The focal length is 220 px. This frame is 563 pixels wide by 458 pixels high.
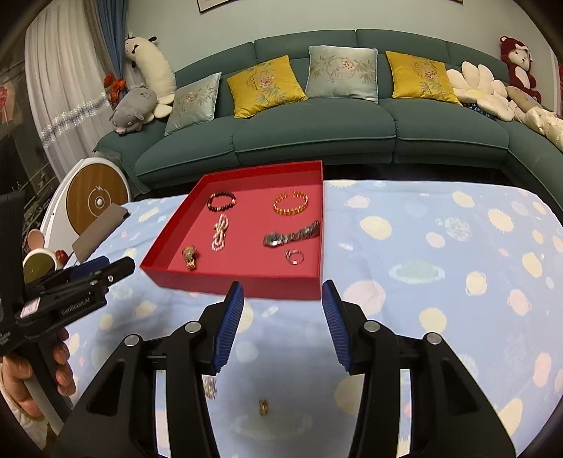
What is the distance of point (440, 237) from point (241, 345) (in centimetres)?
28.7

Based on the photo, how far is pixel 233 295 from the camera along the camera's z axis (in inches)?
3.94

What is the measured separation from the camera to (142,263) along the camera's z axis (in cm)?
25.2

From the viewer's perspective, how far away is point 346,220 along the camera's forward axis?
12.08 inches

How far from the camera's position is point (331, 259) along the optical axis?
26.2cm

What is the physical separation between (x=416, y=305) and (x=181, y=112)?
1513 mm

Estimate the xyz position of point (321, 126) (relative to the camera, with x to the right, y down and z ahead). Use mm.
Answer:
(160, -408, 789)

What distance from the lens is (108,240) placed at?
0.418m

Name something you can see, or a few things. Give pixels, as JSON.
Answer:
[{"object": "small gold ring", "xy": [263, 407]}]

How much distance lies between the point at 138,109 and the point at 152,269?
1.305 meters

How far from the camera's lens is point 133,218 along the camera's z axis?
0.461 meters

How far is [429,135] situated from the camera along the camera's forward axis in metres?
0.668

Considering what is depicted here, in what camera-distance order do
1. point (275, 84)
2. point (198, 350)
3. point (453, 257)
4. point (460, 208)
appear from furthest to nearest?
point (275, 84) → point (460, 208) → point (453, 257) → point (198, 350)

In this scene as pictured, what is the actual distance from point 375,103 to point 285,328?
3.481 ft

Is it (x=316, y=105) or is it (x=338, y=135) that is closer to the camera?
(x=338, y=135)

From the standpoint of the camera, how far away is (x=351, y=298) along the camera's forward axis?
21.7cm

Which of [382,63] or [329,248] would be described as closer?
[329,248]

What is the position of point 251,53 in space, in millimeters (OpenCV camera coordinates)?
(-208, -1218, 1131)
